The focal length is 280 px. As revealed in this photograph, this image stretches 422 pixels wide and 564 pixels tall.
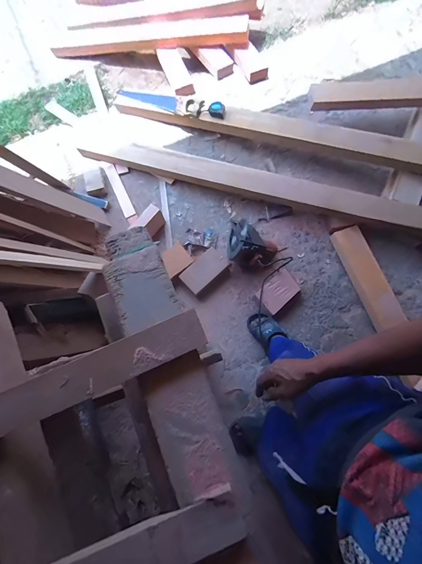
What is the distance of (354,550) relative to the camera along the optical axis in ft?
0.971

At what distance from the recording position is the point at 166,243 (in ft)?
4.569

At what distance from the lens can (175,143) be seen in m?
1.551

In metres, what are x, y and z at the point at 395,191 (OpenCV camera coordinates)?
(0.857, -0.421, 1.311)

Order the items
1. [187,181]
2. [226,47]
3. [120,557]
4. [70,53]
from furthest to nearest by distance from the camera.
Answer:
[70,53] > [226,47] > [187,181] > [120,557]

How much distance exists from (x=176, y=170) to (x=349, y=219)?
2.890ft

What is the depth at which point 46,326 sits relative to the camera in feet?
3.161

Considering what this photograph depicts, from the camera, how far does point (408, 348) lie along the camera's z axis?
1.322 ft

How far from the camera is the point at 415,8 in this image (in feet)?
5.375

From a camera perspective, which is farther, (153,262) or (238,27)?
(238,27)

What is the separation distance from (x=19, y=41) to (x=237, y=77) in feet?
4.735

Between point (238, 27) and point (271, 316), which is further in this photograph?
point (238, 27)

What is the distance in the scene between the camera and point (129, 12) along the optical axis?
1866 mm

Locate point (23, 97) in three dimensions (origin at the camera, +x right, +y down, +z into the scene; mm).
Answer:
(-1144, -1126, 1723)

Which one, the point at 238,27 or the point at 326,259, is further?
the point at 238,27

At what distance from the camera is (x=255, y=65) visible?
5.095 ft

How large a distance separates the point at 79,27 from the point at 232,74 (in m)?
1.093

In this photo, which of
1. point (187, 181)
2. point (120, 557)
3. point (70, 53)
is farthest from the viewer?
point (70, 53)

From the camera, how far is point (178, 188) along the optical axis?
4.822 ft

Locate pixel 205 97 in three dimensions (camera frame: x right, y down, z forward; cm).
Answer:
(-3.3, -106.4, 163.3)

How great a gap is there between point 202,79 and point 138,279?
151.1 cm

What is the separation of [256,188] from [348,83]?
0.841 m

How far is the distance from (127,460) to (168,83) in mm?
1949
